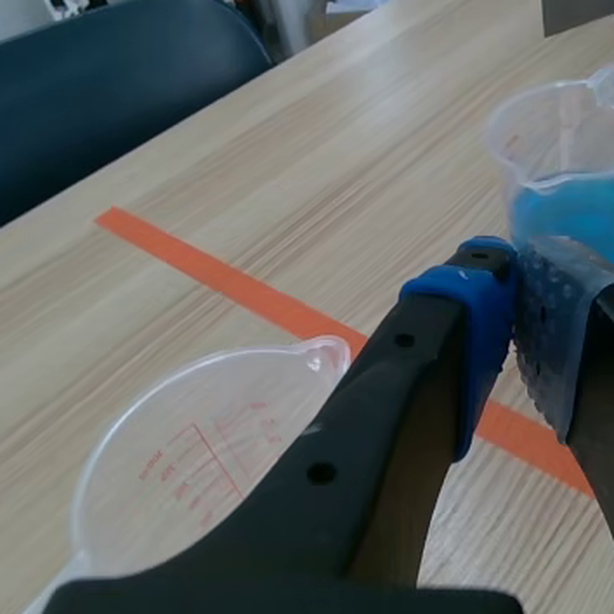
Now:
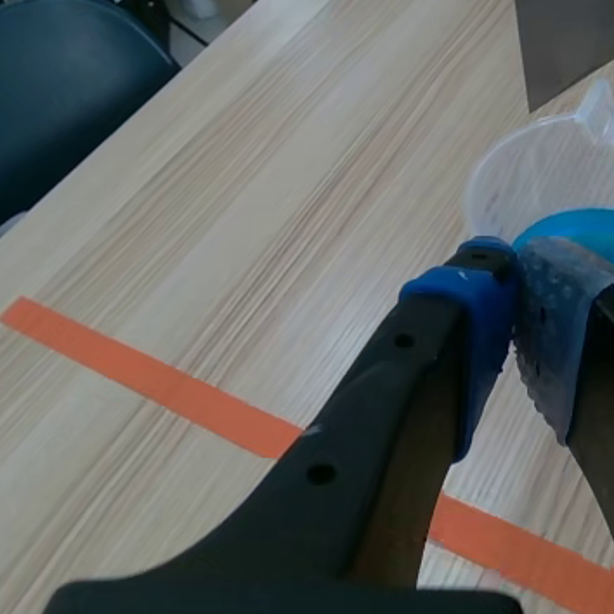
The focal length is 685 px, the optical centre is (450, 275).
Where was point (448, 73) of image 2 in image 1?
[500, 85]
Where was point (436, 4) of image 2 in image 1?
[501, 36]
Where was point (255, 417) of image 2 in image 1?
[288, 303]
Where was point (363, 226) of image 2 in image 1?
[406, 183]
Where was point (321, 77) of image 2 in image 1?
[393, 78]
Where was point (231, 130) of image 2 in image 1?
[310, 109]
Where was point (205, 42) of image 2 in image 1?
hidden
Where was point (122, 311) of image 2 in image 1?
[194, 223]
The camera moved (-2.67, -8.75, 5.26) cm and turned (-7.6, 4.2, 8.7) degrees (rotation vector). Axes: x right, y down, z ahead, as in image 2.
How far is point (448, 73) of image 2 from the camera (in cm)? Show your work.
Same point in image 1: (500, 85)
Lens distortion: small
Corrected for the turn = (500, 85) rotated by (7.6, -4.2, -8.7) degrees = (413, -18)
Shift in y = -18 - 73 = -91 px
Pixels from centre = -18 - 275 = -293 px
Depth = (focal length * move down - pixels from centre * move ahead) / shift = (685 * (-8.75) - (-293) * 5.26) / (-91) = (-5993.75 - (-1541.18)) / (-91) = -4452.57 / (-91) = 48.9 cm
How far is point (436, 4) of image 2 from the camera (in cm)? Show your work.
Same point in image 1: (501, 36)
Lens distortion: small
Corrected for the turn = (501, 36) rotated by (7.6, -4.2, -8.7) degrees = (406, -72)
Shift in y = -72 - 4 = -76 px
Pixels from centre = -72 - 275 = -347 px
Depth = (focal length * move down - pixels from centre * move ahead) / shift = (685 * (-8.75) - (-347) * 5.26) / (-76) = (-5993.75 - (-1825.22)) / (-76) = -4168.53 / (-76) = 54.8 cm
